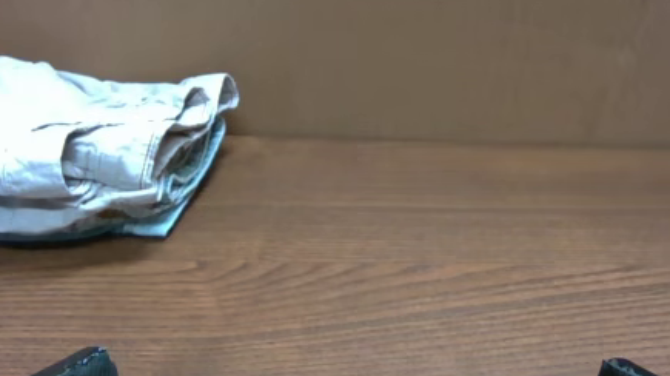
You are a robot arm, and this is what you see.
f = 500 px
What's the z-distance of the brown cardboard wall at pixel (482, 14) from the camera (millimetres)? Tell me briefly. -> Roughly 550 mm from the viewpoint.
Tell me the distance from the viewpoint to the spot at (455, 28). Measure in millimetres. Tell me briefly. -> Estimated at 558 mm.
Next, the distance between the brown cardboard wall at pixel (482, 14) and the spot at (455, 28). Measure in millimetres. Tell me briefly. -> I get 33 mm.
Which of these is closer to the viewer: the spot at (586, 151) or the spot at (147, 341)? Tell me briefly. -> The spot at (147, 341) is closest.
